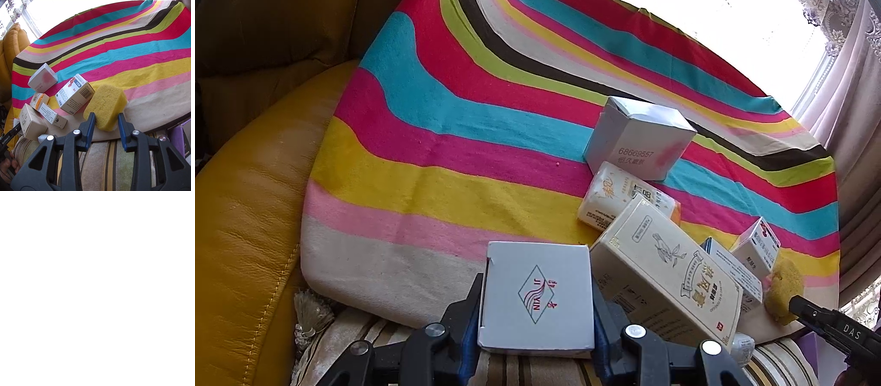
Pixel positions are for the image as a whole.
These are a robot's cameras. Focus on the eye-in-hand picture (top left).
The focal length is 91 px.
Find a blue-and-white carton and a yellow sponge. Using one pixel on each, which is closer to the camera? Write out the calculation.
Blue-and-white carton: pixel (75, 96), depth ≈ 14.8 cm
Yellow sponge: pixel (107, 104), depth ≈ 11.8 cm
Compare the depths: 11.8 < 14.8
Closer: yellow sponge
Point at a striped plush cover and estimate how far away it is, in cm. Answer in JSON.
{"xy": [108, 161], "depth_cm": 9.3}
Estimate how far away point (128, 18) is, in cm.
37.6
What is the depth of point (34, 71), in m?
0.355
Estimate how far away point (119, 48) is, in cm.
24.7
